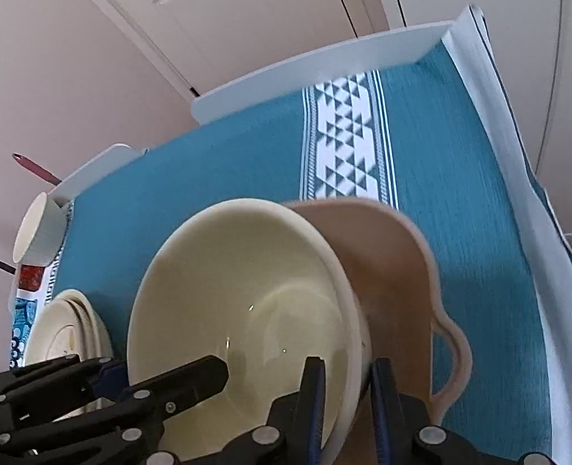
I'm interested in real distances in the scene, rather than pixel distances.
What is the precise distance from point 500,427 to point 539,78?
0.477m

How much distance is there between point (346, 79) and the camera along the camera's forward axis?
0.964ft

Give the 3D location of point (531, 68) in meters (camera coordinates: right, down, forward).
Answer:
(0.325, -0.249, 0.355)

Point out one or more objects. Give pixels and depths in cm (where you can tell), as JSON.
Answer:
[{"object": "cream bowl", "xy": [243, 304], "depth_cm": 17.7}, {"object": "pink-handled utensil", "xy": [36, 168]}, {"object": "tan bowl", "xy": [400, 293]}]

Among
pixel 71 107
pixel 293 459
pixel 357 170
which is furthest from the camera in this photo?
pixel 71 107

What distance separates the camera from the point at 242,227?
0.497 ft

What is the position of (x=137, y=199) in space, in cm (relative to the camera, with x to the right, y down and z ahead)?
(-17.1, -4.1, 37.0)

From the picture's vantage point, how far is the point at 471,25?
0.602 feet

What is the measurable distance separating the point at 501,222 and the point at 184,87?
5.381 ft

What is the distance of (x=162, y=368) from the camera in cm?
16.0

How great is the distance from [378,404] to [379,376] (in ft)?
0.042

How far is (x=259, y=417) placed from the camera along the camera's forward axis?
154 mm

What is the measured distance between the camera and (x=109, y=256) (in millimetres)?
357

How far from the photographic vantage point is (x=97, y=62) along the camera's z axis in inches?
42.86

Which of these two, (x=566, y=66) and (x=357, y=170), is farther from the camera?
(x=566, y=66)

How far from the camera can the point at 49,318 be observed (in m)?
0.322

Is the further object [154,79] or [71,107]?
[154,79]

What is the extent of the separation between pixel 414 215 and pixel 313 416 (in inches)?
6.26
